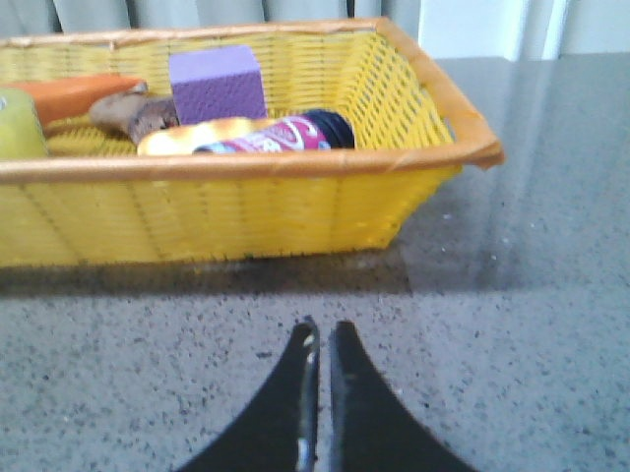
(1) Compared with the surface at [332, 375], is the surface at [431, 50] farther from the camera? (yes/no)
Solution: yes
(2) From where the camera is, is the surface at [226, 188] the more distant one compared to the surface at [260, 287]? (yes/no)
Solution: no
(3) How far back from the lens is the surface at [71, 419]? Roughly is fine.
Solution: That's 17 cm.
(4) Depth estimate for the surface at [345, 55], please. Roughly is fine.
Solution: Depth: 41 cm.
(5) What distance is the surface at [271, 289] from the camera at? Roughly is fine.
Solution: Approximately 23 cm.
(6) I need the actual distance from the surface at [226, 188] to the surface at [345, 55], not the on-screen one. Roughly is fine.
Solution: That's roughly 26 cm.
